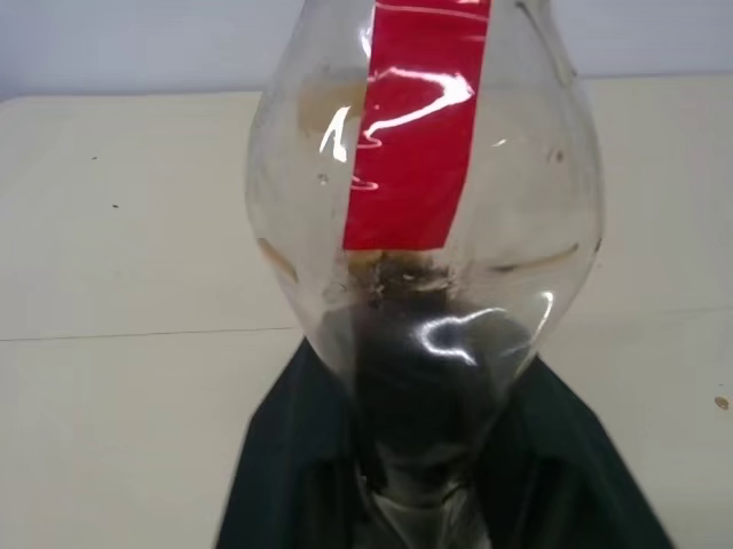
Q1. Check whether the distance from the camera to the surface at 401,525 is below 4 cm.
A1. No.

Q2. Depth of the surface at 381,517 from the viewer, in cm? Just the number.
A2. 7.2

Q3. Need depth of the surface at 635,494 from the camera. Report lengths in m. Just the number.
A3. 0.061

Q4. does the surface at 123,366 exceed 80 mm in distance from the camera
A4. Yes.

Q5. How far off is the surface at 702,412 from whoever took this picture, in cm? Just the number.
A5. 14.7

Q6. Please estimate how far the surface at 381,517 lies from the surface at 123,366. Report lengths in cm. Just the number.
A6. 13.6

